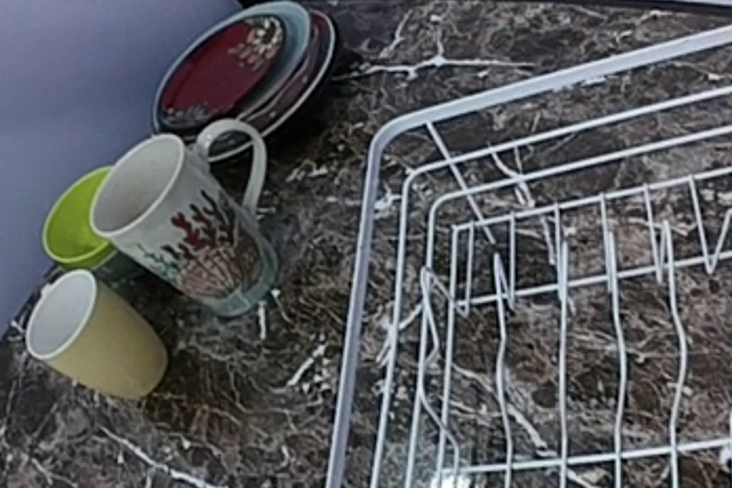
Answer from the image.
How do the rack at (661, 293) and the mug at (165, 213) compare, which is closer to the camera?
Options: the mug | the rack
the rack

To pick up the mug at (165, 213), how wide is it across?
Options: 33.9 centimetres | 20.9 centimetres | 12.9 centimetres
12.9 centimetres

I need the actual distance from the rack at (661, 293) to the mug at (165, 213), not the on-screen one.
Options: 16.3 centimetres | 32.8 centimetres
32.8 centimetres

